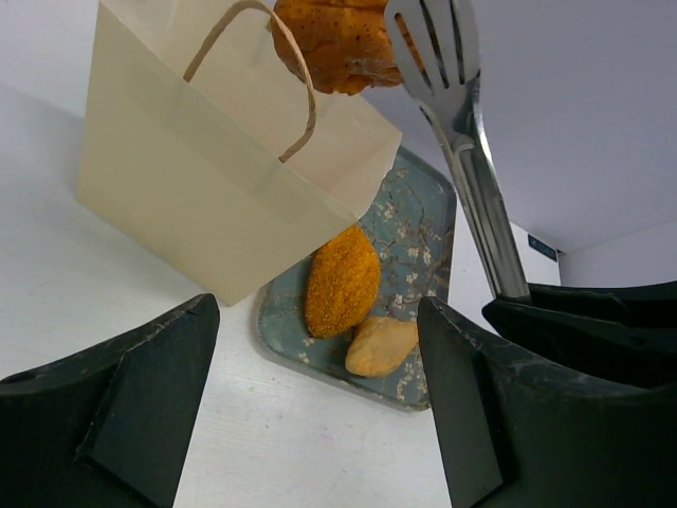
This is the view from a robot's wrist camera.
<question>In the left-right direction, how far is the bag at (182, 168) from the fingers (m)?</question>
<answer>0.114 m to the left, more or less.</answer>
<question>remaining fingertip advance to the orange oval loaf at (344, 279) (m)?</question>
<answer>0.239 m.</answer>
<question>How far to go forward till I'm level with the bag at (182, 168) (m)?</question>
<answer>0.182 m forward.</answer>
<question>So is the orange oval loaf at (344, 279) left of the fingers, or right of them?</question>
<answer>Pretty sure it's right.</answer>
